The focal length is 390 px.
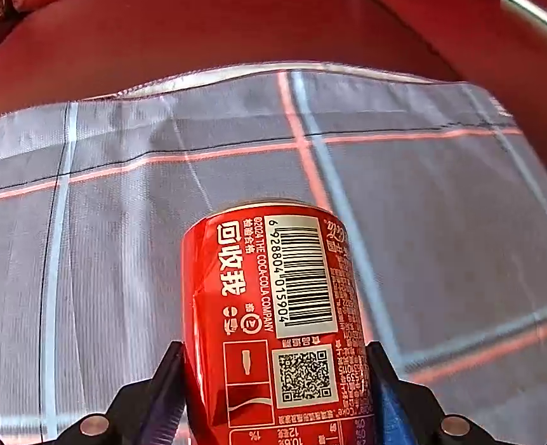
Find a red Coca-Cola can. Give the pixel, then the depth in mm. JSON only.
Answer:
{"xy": [278, 379], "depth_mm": 88}

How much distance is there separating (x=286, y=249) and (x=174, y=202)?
138 millimetres

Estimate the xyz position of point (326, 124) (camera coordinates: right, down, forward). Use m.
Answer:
(0.038, -0.071, 0.272)

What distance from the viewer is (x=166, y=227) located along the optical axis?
0.216 m

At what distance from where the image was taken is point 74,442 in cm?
6.3

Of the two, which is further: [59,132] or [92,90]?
[92,90]

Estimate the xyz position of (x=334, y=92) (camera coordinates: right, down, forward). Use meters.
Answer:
(0.046, -0.101, 0.289)

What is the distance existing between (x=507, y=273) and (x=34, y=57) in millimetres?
578

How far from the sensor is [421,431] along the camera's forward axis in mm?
70

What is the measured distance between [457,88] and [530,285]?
19.5 cm

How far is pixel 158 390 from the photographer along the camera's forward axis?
0.087 meters

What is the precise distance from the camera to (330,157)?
254 millimetres

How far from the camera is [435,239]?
0.222 metres

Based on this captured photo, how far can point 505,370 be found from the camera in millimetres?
175

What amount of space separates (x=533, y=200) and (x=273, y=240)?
0.242 m

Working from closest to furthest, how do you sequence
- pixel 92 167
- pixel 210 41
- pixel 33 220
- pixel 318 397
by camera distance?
pixel 318 397
pixel 33 220
pixel 92 167
pixel 210 41

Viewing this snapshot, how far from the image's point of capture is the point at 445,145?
270 mm

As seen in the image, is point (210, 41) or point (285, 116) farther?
point (210, 41)
